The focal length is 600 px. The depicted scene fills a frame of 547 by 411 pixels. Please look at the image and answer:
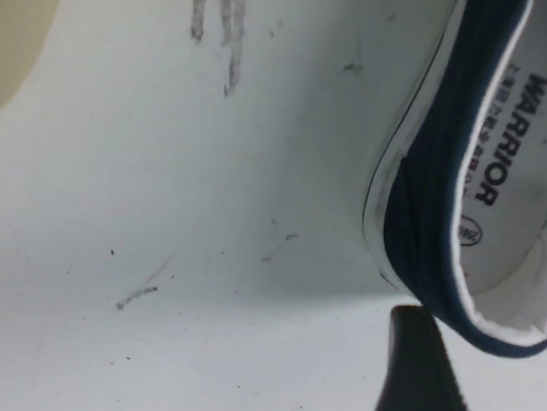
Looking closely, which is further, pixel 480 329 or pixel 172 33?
pixel 172 33

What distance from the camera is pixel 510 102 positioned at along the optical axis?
0.21m

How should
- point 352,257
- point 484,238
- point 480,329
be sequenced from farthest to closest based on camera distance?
point 352,257, point 484,238, point 480,329

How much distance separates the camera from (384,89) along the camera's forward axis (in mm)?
236

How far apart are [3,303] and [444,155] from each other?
0.17m

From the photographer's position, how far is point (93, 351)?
0.778ft

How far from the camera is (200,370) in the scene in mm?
246

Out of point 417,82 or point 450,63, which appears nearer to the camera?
point 450,63

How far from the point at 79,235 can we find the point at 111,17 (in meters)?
0.08

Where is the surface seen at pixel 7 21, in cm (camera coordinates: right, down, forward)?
(-7.8, -5.4, 18.0)

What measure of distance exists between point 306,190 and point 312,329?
5.9 centimetres

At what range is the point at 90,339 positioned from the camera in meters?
0.24

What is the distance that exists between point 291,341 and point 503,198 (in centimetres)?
10.2

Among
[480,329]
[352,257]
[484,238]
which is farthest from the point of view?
[352,257]

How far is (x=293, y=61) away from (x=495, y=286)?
11.0 cm

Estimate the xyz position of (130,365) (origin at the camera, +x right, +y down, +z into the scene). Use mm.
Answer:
(-57, 64, 241)

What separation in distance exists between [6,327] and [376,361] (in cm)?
14.9

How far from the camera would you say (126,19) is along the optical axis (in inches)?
8.54

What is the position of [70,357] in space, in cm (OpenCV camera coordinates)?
(-7.8, 5.9, 23.6)

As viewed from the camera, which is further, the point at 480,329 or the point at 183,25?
the point at 183,25

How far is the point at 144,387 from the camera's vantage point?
0.24m

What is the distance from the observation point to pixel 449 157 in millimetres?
175

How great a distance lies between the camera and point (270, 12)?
225 millimetres
